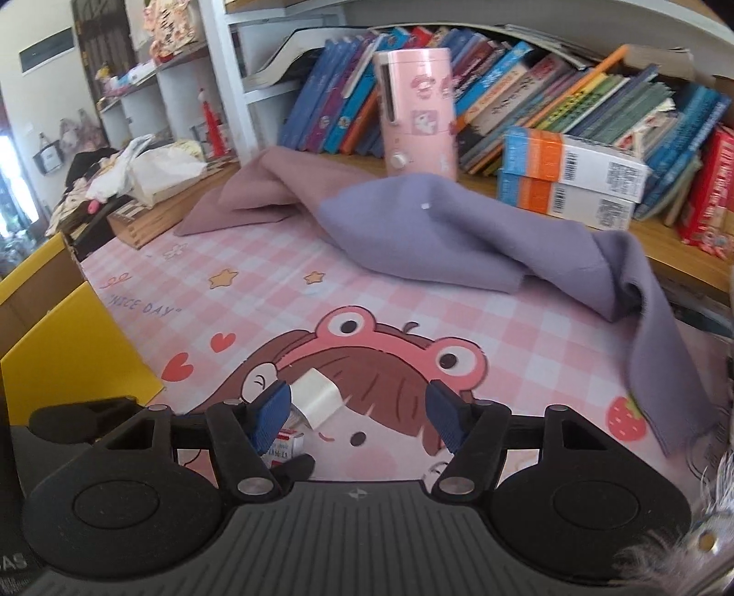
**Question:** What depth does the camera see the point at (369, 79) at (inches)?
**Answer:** Around 15.2 in.

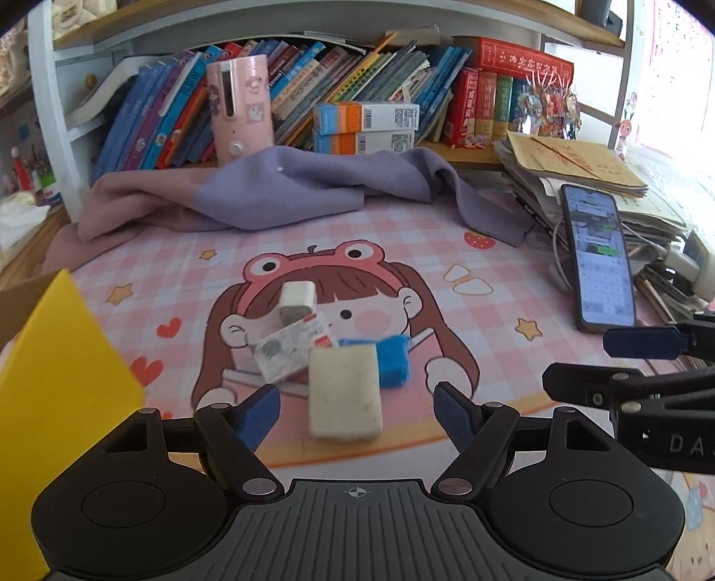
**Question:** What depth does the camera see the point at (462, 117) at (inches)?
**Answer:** Around 18.2 in.

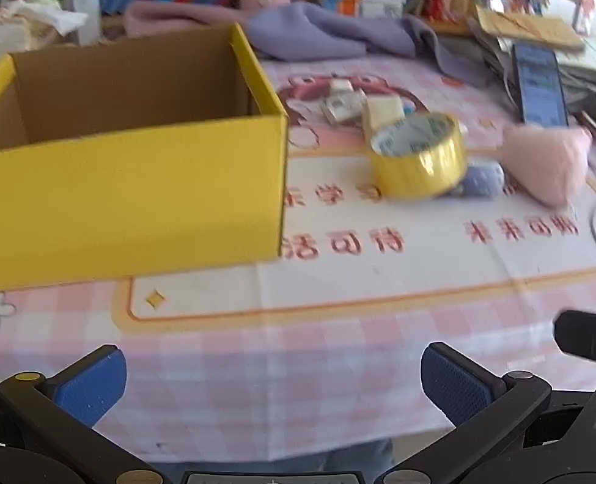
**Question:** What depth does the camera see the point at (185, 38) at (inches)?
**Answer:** Around 15.8 in.

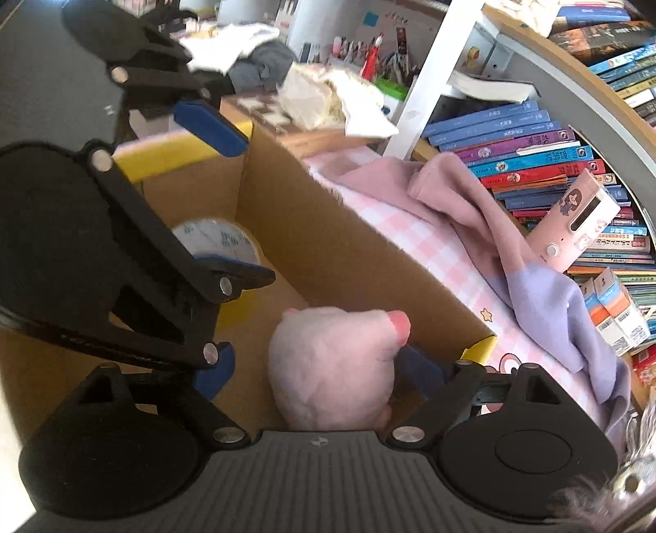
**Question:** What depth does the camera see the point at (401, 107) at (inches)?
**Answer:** Around 19.7 in.

